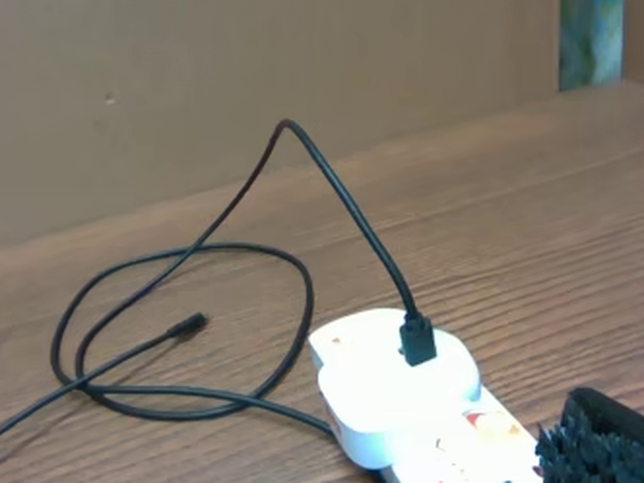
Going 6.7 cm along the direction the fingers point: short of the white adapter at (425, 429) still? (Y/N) Y
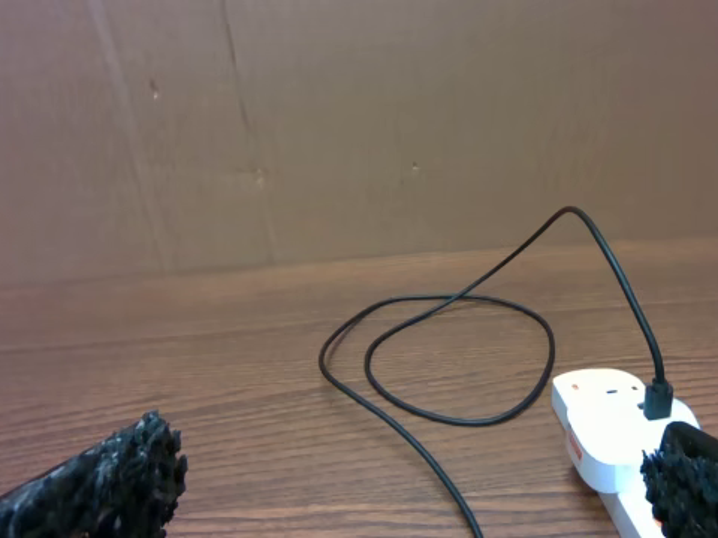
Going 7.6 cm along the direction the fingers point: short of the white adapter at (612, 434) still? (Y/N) Y
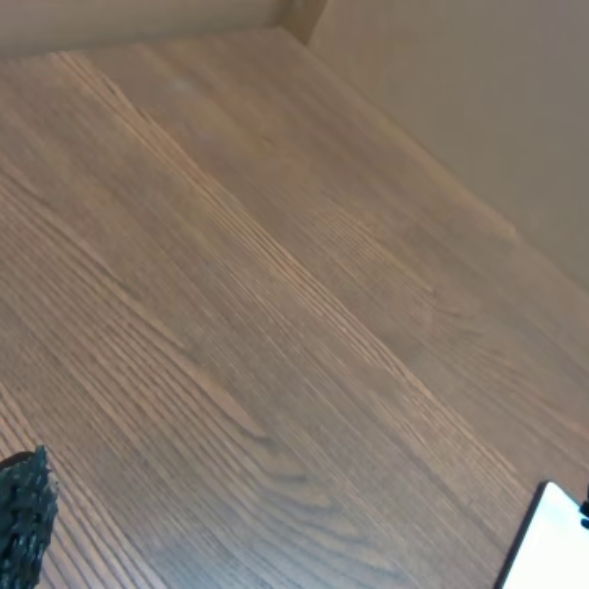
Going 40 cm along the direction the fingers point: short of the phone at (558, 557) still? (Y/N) N
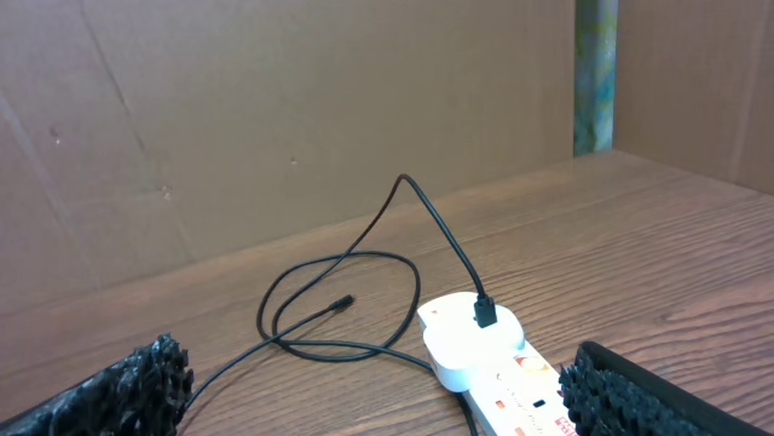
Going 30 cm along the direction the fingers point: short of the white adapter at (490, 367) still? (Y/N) N
